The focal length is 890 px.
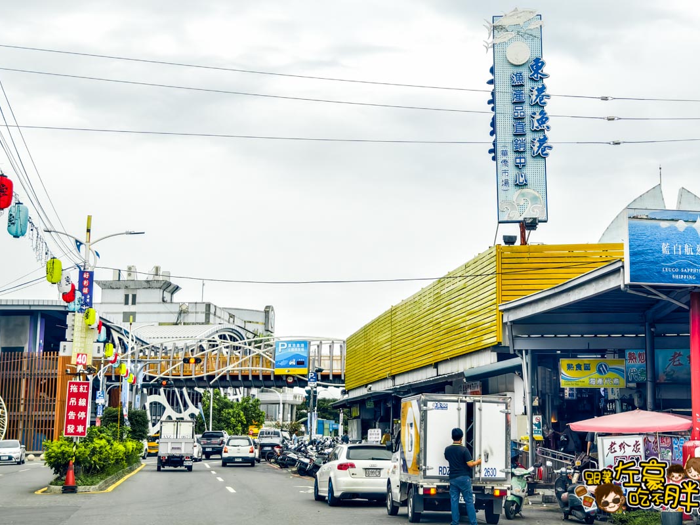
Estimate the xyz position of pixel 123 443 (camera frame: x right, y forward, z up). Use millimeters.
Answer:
(-10084, 39501, -8054)

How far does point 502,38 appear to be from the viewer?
1383 inches

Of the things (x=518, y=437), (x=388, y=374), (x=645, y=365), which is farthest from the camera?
(x=388, y=374)

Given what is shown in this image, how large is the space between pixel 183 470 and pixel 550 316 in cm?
2150

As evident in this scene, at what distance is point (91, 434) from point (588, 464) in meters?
16.3

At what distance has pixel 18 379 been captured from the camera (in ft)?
229

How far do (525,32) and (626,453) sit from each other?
2118cm

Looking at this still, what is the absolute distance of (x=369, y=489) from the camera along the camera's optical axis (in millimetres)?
21104

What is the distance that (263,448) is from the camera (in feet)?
183

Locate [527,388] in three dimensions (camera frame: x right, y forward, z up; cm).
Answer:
(531, 2670, -376)

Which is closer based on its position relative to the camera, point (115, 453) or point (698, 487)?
point (698, 487)

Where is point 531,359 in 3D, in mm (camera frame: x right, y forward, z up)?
(5927, 29238, -3191)

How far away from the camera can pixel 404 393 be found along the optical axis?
145 ft

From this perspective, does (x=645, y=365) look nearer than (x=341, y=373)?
Yes

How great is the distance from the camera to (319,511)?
19539mm

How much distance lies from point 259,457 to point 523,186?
2803cm

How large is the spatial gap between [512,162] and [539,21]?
6298mm

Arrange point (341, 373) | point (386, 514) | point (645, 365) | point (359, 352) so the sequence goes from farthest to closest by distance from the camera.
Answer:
1. point (341, 373)
2. point (359, 352)
3. point (645, 365)
4. point (386, 514)

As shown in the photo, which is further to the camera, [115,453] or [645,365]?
[115,453]

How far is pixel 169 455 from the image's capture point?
130 ft

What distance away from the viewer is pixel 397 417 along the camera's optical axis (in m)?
53.1

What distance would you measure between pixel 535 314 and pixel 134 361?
52.5 meters

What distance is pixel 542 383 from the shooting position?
31.2 metres
